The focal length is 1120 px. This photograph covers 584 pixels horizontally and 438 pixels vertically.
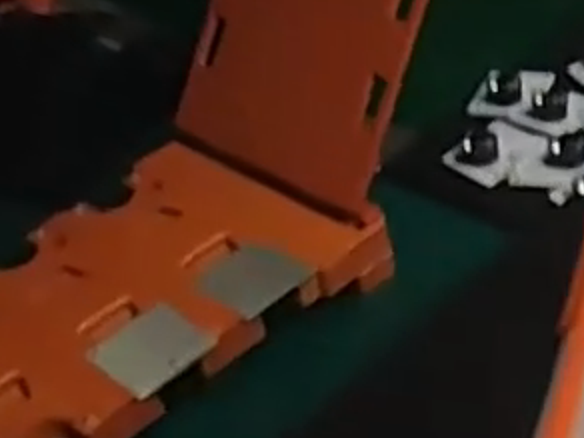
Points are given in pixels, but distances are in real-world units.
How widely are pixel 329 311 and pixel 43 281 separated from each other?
146 millimetres

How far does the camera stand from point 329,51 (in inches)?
23.47

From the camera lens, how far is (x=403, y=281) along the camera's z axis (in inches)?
24.60

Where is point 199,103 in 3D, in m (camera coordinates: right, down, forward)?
(-0.052, -0.068, 0.679)

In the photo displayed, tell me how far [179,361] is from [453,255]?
0.183 m

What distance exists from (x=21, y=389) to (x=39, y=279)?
90mm

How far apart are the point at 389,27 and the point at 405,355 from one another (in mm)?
182

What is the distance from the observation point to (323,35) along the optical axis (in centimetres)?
59.9

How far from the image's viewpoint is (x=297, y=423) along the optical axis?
56.7 cm

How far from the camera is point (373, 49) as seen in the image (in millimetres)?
571

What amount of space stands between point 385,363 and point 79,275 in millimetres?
163

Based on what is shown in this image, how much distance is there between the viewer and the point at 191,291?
585mm

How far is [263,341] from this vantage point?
56.3 cm

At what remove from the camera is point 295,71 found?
0.616 m

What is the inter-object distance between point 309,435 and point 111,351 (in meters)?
0.105

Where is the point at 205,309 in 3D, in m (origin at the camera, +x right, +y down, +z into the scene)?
(-0.040, 0.043, 0.571)

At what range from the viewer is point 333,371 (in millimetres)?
588

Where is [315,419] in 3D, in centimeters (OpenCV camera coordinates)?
(1.2, 10.0, 57.6)
